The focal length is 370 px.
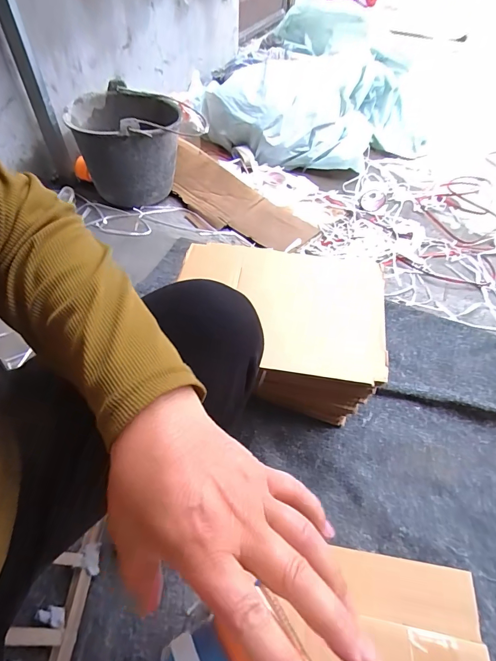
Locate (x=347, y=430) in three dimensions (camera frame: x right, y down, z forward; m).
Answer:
(0.199, 0.200, 0.761)

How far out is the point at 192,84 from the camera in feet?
5.801

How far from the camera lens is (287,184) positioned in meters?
1.357

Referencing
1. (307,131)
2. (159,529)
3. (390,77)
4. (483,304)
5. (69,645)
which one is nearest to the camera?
(159,529)

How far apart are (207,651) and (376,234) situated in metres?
1.205

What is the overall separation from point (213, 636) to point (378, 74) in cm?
183.7

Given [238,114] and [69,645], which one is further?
[238,114]

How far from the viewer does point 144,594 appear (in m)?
0.222

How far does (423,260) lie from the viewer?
1172mm

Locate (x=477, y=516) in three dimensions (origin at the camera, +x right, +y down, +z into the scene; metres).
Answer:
(0.408, 0.331, 0.681)

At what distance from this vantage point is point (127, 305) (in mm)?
275

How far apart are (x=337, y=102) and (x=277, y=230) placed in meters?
0.608

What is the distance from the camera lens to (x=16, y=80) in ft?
3.636

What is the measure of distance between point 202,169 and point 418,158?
35.24 inches

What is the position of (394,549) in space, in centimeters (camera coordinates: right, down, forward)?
(24.3, 36.5, 63.1)

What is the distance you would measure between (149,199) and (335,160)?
2.243ft

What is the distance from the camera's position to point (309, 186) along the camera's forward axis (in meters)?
1.346

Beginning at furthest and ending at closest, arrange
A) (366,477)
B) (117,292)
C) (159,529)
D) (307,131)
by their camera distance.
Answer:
(307,131)
(366,477)
(117,292)
(159,529)

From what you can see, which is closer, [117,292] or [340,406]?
[117,292]

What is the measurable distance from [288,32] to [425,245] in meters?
1.285

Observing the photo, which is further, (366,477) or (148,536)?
(366,477)

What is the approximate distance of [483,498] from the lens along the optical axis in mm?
702

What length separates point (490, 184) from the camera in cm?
137.4
